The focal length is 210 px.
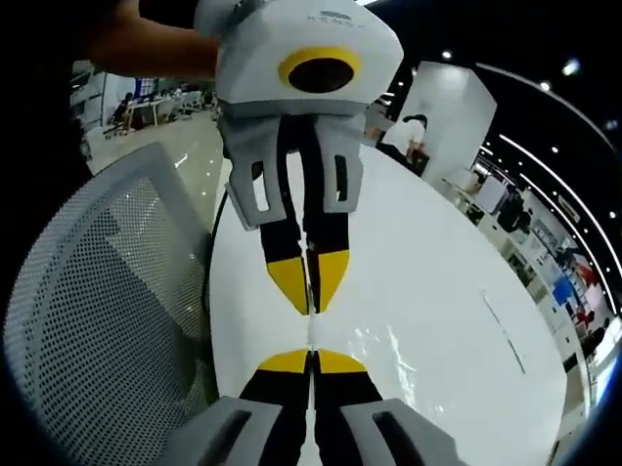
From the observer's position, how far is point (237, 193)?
4.76 inches

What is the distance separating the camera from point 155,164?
19.4 centimetres

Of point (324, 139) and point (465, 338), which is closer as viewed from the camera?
point (324, 139)

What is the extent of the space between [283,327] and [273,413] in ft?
0.578

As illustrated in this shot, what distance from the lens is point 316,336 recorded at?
21.7 centimetres

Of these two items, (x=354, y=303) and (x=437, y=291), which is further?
(x=437, y=291)

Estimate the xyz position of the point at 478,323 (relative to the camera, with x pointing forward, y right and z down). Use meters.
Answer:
(0.301, 0.360, 0.185)

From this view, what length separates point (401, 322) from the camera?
26.5cm

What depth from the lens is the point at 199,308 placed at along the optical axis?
0.212 metres

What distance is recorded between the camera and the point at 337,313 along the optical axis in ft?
0.827

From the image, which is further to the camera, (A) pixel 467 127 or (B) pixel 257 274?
(A) pixel 467 127

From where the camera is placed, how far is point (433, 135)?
2.291m

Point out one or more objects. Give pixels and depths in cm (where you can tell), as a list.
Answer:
- person [403,130]
- bag [380,349]: 22.2 cm
- chair [105,292]
- table [447,292]: 35.3 cm

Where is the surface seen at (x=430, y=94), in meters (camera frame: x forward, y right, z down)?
(2.085, 1.683, -2.020)

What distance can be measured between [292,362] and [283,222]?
0.276 ft

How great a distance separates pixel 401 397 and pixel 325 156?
26.4 centimetres

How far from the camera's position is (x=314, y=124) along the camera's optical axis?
11.4 cm

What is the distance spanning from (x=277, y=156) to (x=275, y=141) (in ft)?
0.034
